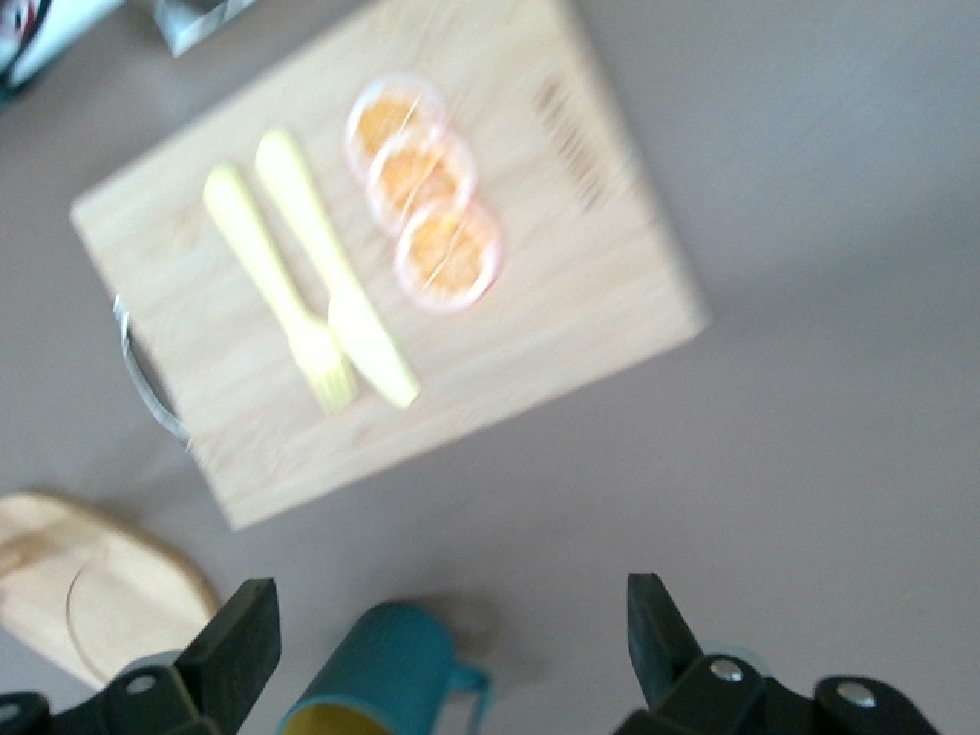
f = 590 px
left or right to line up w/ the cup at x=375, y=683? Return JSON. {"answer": "left"}
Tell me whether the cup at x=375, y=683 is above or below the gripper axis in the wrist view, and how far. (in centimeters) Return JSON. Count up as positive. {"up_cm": -13.1}
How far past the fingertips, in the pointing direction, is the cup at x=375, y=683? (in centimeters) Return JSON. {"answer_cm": 14.7}
